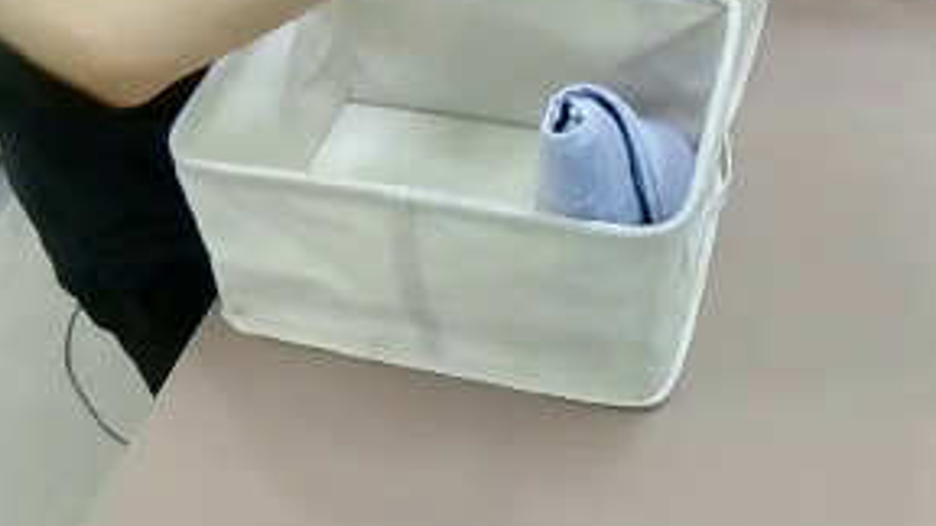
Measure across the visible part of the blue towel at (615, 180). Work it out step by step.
Physical size ≈ 5.9 cm
Endpoints: (612, 222), (623, 103)
Size in pixels = √((623 - 612)² + (222 - 103)²) = 120 px
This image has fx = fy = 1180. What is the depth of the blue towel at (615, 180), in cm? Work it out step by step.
Depth = focal length · physical size / size in pixels = 1180 · 5.9 / 120 = 58.0 cm
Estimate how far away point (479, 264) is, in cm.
59.6
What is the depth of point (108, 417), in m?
1.748
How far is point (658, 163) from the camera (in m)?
0.583
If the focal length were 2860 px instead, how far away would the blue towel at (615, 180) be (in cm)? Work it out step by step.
Depth = focal length · physical size / size in pixels = 2860 · 5.9 / 120 = 140.6 cm
